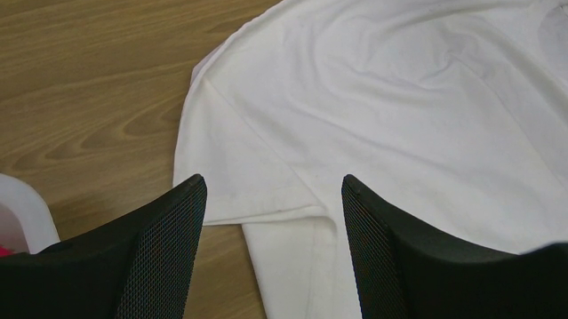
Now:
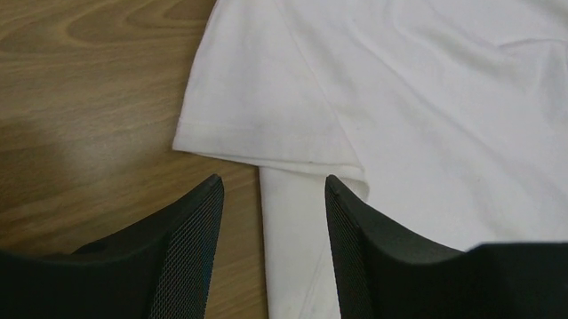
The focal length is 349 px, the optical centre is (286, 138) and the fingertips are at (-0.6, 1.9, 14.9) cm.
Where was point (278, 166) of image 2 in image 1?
[255, 220]
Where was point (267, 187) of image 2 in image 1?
[250, 238]
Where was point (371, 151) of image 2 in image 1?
[330, 193]
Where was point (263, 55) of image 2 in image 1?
[225, 140]
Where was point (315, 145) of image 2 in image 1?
[280, 197]
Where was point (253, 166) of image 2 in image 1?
[236, 225]
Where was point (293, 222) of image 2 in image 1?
[277, 262]
